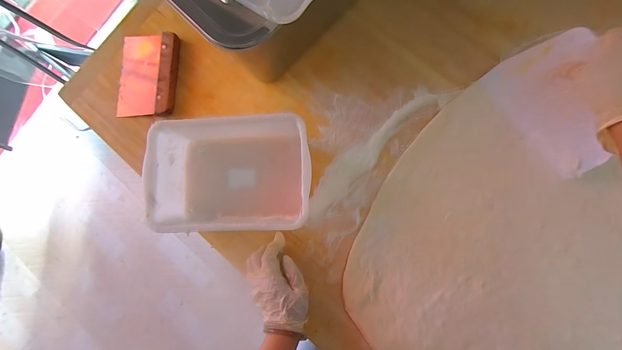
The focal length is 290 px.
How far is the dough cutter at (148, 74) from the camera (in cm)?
49.7
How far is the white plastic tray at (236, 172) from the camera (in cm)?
42.4
